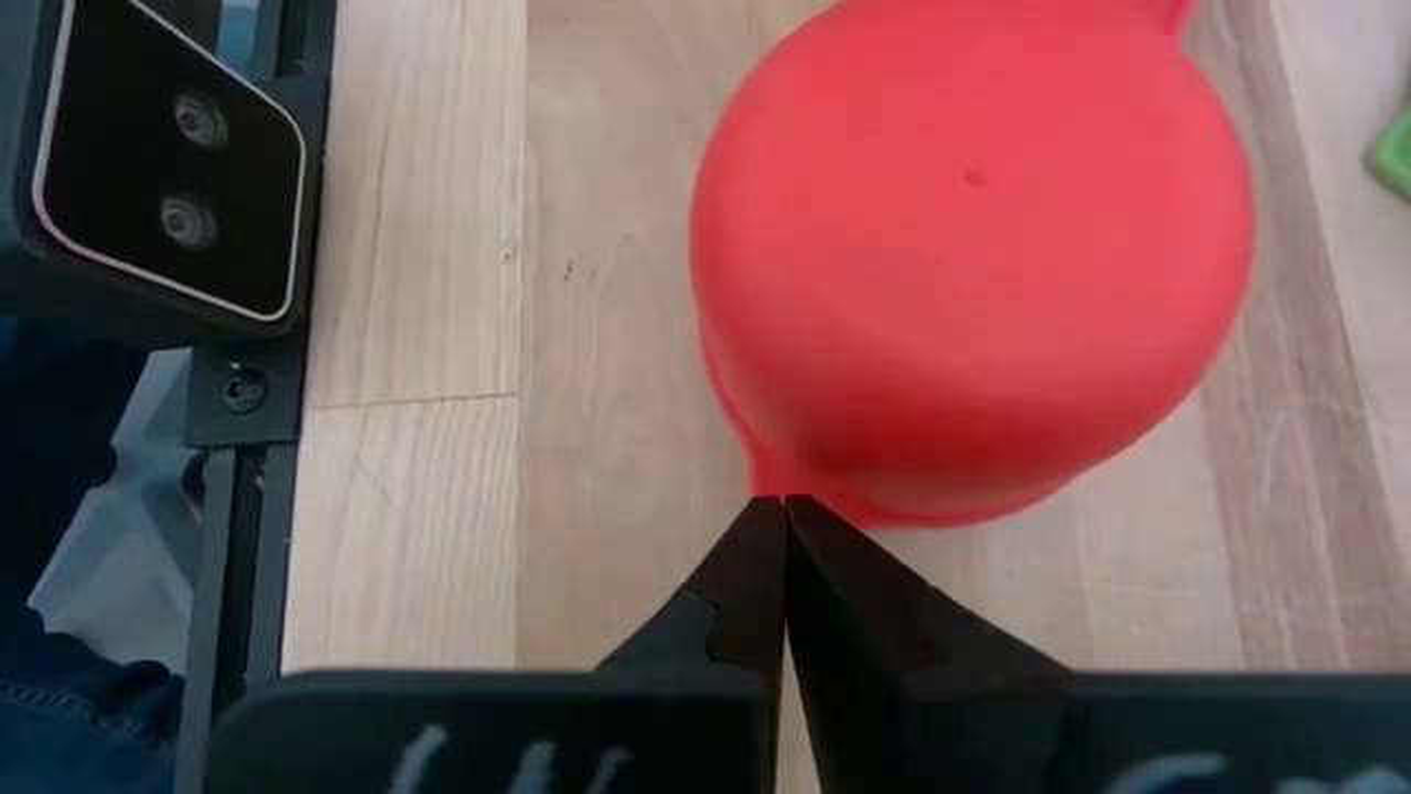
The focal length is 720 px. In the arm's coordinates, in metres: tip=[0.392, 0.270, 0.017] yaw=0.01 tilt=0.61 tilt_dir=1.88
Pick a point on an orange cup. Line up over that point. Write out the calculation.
Orange cup: at (973, 212)
Going straight down, the gripper lands at: (782, 521)
Gap right in the image ≈ 0.024 m
Gap up in the image ≈ 0.029 m
Image right, in the arm's axes = (cos(yaw), sin(yaw)) = (cos(0.01), sin(0.01)) = (1.000, 0.010)
Image up, in the arm's axes = (-sin(yaw), cos(yaw)) = (-0.010, 1.000)
Move = gap right × image right + gap up × image up = 0.024 × (1.000, 0.010) + 0.029 × (-0.010, 1.000) = (0.024, 0.029) m
Goal = tip + move = (0.392, 0.270) + (0.024, 0.029) = (0.416, 0.299) m
Distance to move = √(0.024² + 0.029²) = 0.038 m
Lined up to begin with (within 0.02 m)? 0.038 ≥ 0.02, so no
